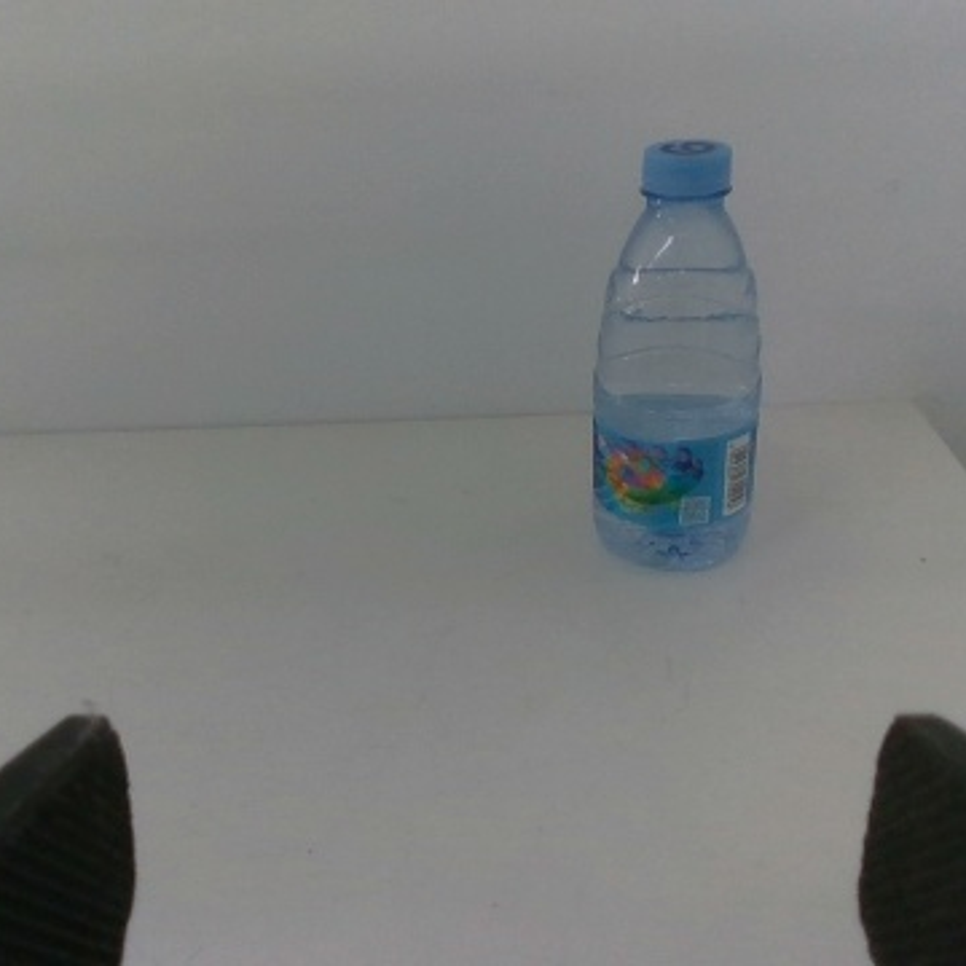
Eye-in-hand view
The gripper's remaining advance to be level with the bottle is 35.1 cm.
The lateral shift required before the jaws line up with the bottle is 8.6 cm right.
